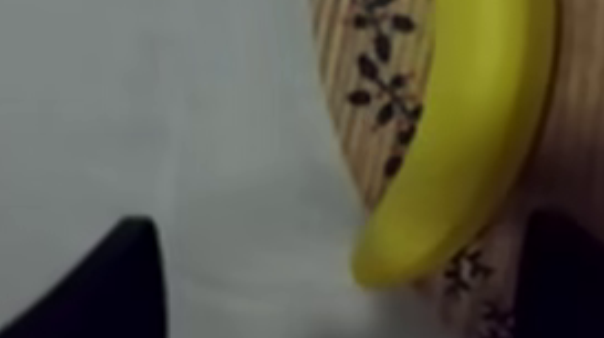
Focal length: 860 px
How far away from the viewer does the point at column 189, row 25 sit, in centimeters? Approx. 33.8 centimeters.
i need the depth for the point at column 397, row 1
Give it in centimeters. Approx. 27.1 centimeters.
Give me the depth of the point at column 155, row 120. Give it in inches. Approx. 13.9 inches.
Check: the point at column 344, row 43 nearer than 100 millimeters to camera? No.
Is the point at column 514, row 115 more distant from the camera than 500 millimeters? No.
